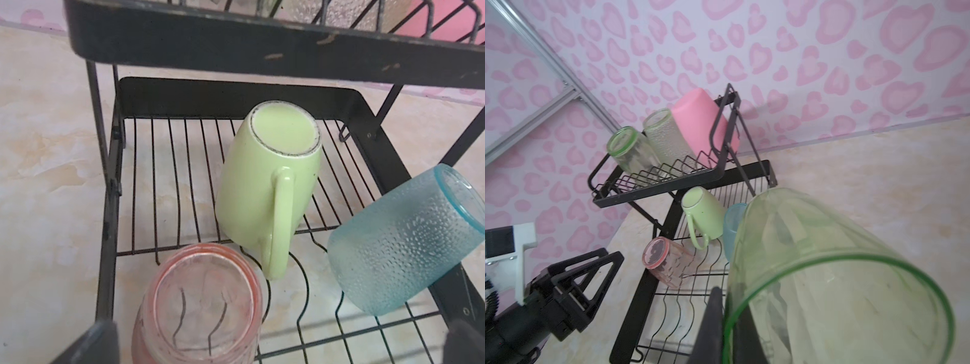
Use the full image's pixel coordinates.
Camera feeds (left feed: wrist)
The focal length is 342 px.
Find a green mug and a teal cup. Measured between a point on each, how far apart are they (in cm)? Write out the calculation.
Green mug: at (265, 184), depth: about 24.7 cm
Teal cup: at (410, 236), depth: about 25.2 cm
Gap across the image: about 11.2 cm
Depth gap = 25.2 - 24.7 = 0.5 cm
Distance = sqrt(gap across the image^2 + depth gap^2) = sqrt(11.2^2 + 0.5^2) = 11.2 cm
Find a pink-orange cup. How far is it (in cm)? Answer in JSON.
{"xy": [197, 332], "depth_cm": 17.3}
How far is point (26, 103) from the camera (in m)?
0.375
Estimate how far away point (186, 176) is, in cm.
36.5
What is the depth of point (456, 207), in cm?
23.6
